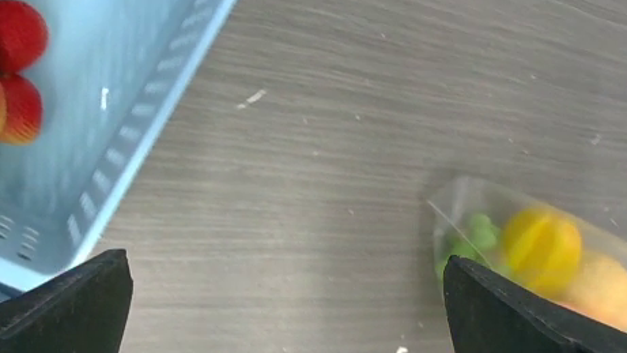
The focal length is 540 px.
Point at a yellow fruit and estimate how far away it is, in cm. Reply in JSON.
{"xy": [540, 241], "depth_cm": 41.2}
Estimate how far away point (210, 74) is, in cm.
34.8
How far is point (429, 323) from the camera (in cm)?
45.1
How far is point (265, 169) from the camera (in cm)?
37.3
